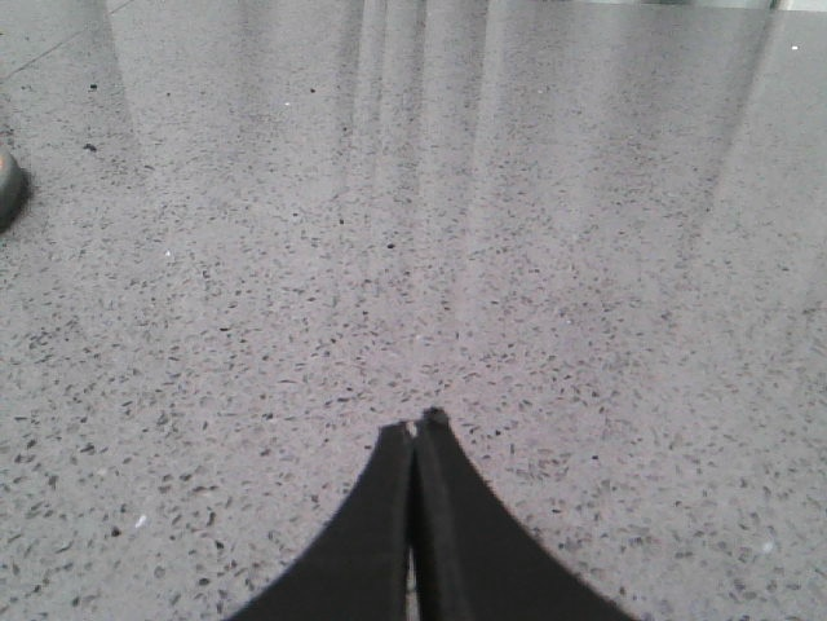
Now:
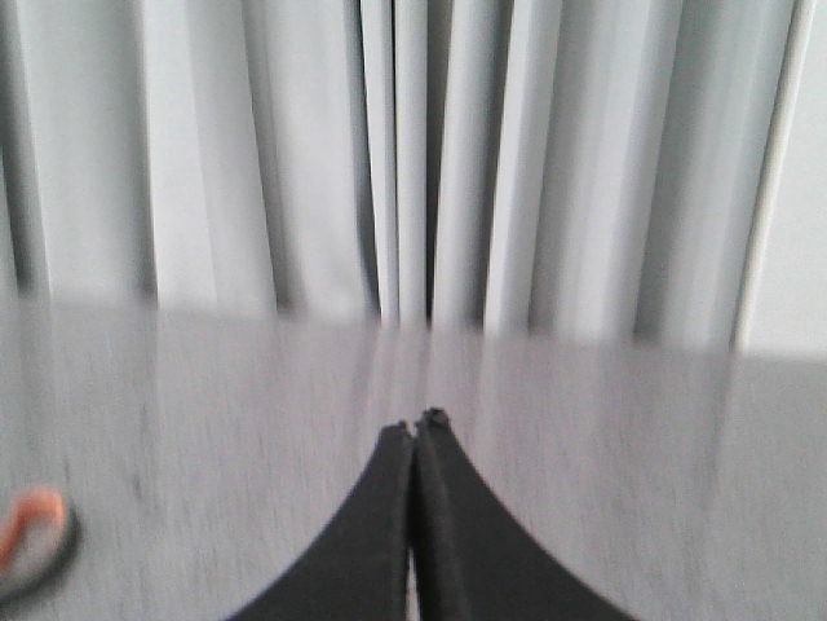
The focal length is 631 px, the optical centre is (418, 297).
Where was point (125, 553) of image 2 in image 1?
[89, 218]
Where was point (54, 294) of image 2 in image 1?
out of view
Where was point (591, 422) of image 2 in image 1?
[612, 88]
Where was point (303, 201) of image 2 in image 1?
out of view
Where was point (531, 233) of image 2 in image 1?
out of view
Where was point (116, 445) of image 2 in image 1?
[67, 120]
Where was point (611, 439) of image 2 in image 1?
[635, 103]
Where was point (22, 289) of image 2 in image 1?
out of view
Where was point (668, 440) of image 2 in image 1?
[699, 102]
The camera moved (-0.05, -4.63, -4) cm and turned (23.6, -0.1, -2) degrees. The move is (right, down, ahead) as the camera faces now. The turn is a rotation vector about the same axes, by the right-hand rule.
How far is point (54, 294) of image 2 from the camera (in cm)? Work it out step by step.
Same point in image 1: out of view, so can't triangulate
Depth ≈ 68.2 cm
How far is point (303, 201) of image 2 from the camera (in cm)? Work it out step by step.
Same point in image 1: out of view, so can't triangulate
Depth ≈ 70.5 cm
